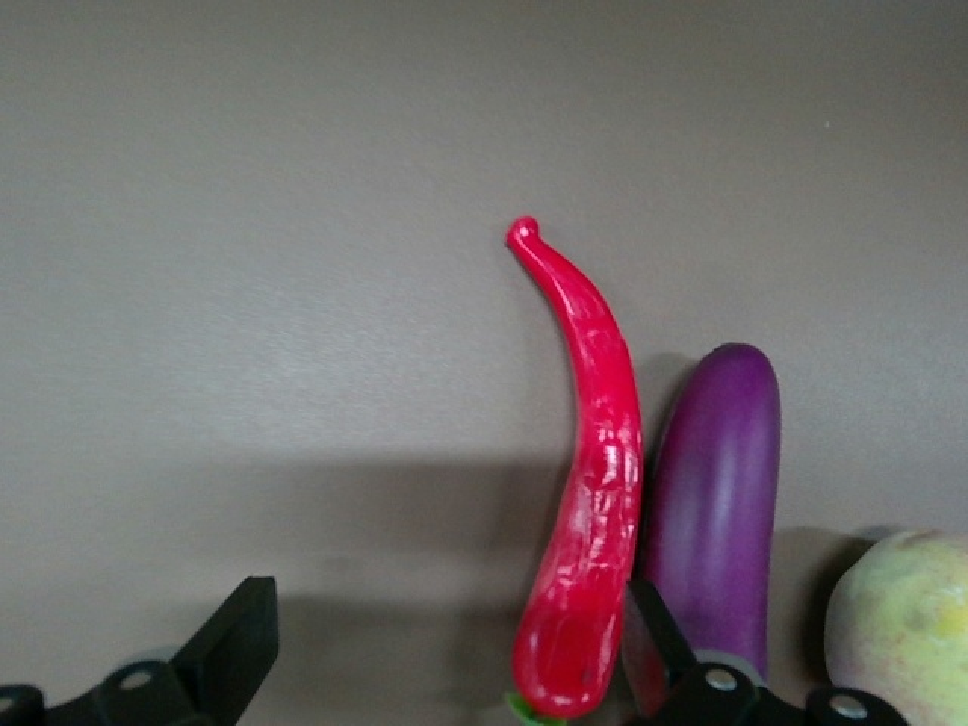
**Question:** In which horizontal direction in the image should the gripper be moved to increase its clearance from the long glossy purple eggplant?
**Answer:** left

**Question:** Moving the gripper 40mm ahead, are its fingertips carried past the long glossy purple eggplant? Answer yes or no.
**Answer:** yes

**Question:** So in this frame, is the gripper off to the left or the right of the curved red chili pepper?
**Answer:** left

